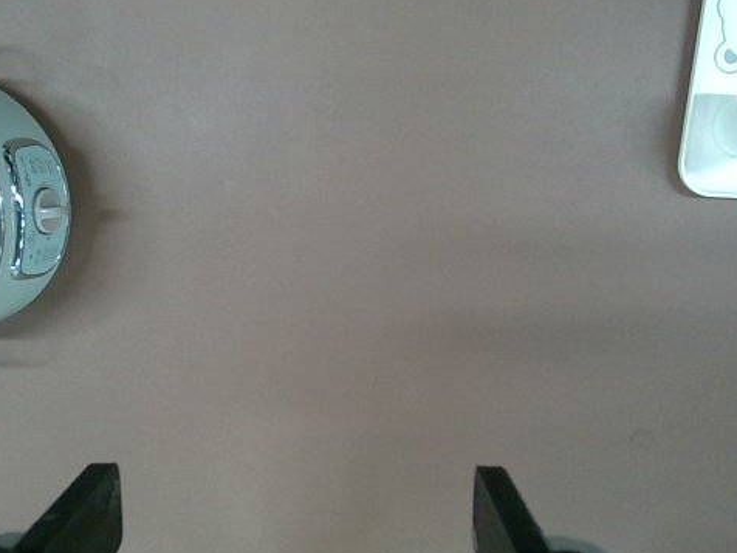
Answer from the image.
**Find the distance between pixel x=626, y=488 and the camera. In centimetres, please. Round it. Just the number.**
66

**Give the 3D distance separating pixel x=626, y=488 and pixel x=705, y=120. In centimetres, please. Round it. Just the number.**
39

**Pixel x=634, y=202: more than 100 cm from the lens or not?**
no

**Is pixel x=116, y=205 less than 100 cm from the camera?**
yes

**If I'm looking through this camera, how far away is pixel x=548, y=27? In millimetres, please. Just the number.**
571

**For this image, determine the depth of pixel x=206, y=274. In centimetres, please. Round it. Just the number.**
60

